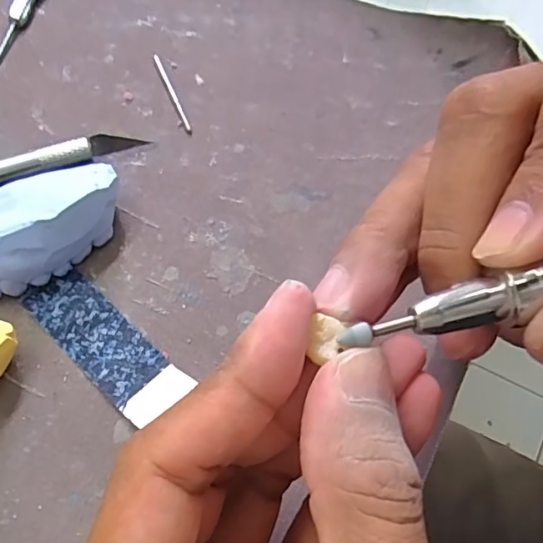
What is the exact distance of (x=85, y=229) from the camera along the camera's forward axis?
0.18 metres

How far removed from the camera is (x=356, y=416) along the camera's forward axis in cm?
9.5

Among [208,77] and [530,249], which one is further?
[208,77]

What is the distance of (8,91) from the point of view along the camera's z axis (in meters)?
0.23

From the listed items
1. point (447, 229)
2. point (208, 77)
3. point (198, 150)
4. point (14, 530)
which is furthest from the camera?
point (208, 77)

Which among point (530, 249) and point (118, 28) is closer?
point (530, 249)

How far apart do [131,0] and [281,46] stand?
7.3 cm

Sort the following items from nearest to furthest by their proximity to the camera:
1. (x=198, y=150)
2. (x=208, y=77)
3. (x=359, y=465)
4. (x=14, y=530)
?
(x=359, y=465), (x=14, y=530), (x=198, y=150), (x=208, y=77)

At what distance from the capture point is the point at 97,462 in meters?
0.15

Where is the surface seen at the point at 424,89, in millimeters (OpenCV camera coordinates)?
(63, -72, 245)

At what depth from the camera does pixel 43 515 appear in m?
0.14

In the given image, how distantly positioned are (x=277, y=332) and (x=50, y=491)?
0.312 ft

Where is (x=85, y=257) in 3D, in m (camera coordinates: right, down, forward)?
(-0.065, -0.003, 0.188)

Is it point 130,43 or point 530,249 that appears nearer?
point 530,249

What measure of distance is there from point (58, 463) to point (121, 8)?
0.21 m

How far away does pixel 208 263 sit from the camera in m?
0.19

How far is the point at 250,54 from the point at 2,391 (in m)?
0.17

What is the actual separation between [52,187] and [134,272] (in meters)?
0.04

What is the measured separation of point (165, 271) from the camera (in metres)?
0.19

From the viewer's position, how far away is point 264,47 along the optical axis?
0.25 meters

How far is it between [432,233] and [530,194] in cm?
1.9

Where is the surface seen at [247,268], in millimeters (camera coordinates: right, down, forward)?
(-9, 1, 191)

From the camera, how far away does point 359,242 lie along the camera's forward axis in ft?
0.39
